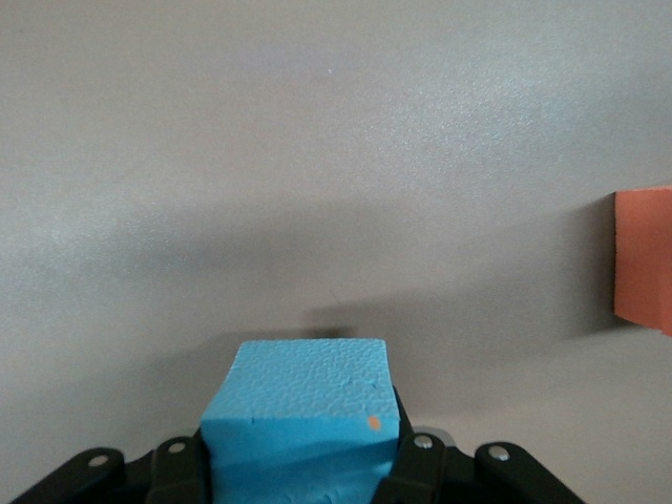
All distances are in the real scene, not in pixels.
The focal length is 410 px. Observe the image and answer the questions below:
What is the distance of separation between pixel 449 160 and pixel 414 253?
0.156 ft

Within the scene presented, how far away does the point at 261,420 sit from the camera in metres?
0.117

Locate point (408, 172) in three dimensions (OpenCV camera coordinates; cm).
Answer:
(3.4, -3.9, 19.4)

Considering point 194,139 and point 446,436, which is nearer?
point 194,139

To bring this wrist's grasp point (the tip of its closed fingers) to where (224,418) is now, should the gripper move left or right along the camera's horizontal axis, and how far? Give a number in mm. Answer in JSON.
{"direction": "left", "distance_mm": 23}

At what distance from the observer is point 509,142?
0.191 metres

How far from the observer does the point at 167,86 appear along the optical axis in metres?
0.189

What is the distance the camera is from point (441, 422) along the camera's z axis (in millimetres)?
213

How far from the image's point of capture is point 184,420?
21.4 centimetres

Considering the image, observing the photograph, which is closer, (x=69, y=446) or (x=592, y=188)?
(x=592, y=188)

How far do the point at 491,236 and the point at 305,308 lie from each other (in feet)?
0.323

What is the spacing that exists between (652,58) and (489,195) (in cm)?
9.5

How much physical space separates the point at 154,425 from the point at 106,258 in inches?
3.63

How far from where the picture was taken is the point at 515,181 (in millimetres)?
194

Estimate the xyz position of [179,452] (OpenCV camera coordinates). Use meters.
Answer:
(-0.043, 0.054, 0.110)

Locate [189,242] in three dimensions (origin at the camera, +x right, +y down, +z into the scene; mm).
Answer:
(-73, -6, 200)

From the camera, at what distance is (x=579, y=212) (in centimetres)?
19.6

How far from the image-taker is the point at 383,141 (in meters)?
0.192

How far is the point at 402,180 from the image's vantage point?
0.194 metres

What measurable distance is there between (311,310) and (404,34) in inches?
5.41

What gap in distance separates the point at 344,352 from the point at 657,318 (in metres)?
0.137

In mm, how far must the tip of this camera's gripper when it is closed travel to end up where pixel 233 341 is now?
63

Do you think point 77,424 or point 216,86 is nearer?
point 216,86

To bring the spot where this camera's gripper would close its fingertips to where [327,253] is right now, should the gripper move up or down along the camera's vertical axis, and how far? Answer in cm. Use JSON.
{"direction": "up", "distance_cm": 6.0}

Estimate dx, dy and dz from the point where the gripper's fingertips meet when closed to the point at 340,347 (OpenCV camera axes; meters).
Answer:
(0.012, -0.022, 0.002)
